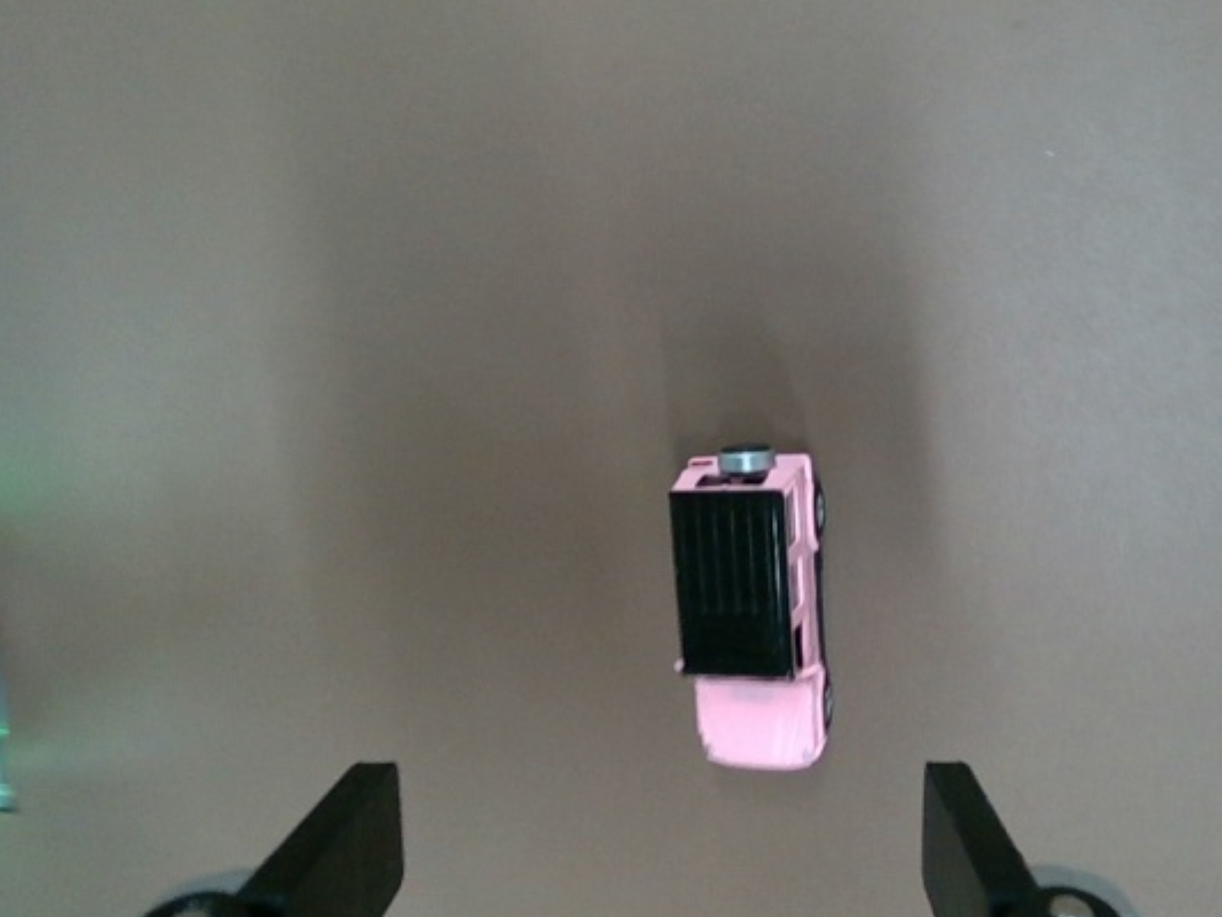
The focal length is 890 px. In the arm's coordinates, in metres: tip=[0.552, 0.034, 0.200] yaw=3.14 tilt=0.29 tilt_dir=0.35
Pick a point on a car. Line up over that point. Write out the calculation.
Car: pixel (746, 503)
Spot straight below the gripper: (825, 513)
Gap right in the image ~ -0.022 m
Gap up in the image ~ 0.014 m
Image right, in the arm's axes = (cos(yaw), sin(yaw)) = (cos(3.14), sin(3.14)) = (-1.000, 0.002)
Image up, in the arm's axes = (-sin(yaw), cos(yaw)) = (-0.002, -1.000)
Move = gap right * image right + gap up * image up = -0.022 * (-1.000, 0.002) + 0.014 * (-0.002, -1.000) = (0.022, -0.014) m
New position = tip + move = (0.552, 0.034) + (0.022, -0.014) = (0.574, 0.020) m
Length of the move = sqrt(0.022**2 + (-0.014)**2) = 0.026 m
Lined up already (within 0.02 m)? 0.026 >= 0.02, so no
